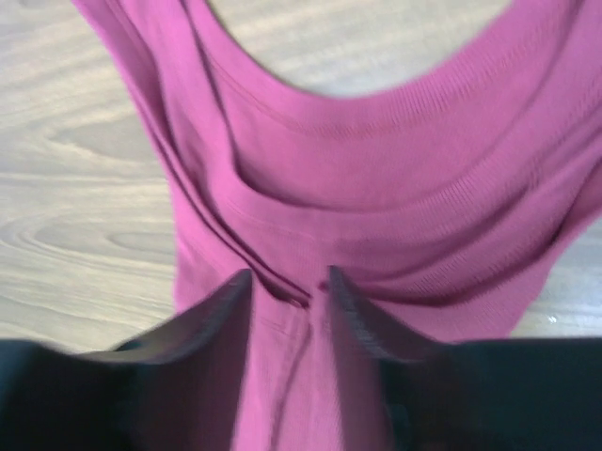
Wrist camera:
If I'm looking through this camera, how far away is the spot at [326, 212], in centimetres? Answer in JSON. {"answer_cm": 18}
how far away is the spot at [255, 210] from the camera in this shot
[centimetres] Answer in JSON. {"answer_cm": 20}
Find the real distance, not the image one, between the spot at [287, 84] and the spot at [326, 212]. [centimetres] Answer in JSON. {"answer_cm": 7}
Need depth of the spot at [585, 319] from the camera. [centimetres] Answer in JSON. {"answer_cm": 15}
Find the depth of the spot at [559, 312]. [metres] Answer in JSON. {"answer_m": 0.15}
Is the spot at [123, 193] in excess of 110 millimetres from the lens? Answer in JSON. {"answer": true}
